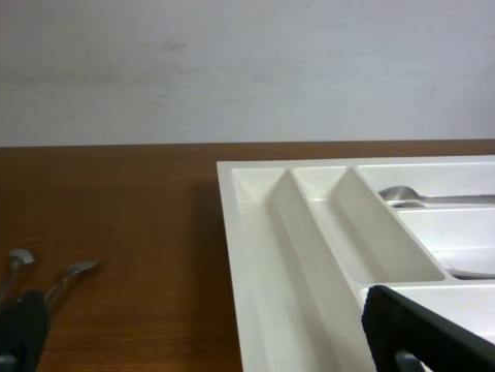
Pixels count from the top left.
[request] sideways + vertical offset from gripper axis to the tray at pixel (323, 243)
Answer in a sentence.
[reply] Aligning the claw with the tray at pixel (323, 243) in the gripper's frame takes 10.7 centimeters to the right and 11.1 centimeters down.
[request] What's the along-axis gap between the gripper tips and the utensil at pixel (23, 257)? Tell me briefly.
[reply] 21.2 centimeters or so.
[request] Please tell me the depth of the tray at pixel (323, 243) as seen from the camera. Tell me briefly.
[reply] About 30.9 centimeters from the camera.
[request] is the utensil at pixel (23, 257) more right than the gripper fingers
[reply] Nope.
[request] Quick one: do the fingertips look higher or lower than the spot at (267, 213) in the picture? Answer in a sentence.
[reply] The fingertips are lower in the picture.
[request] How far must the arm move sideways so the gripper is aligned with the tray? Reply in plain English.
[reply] 10.7 centimeters to the right to line up with the tray.
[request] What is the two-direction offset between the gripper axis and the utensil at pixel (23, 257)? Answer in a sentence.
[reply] The in-plane displacement from the gripper axis to the utensil at pixel (23, 257) amounts to 19.6 centimeters to the left and 15.0 centimeters down.
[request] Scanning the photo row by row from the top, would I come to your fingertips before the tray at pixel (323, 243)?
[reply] Nope.
